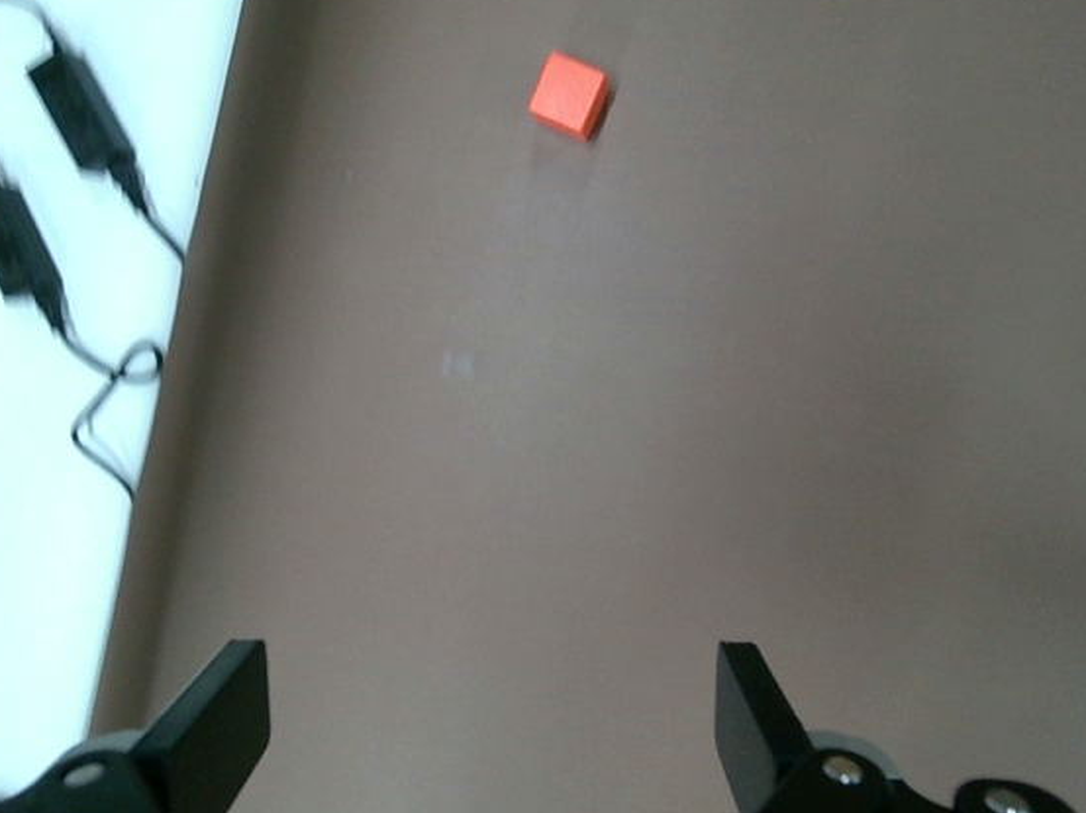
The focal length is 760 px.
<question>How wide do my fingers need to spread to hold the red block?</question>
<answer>~5.7 centimetres</answer>
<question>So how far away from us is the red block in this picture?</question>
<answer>~59.8 centimetres</answer>
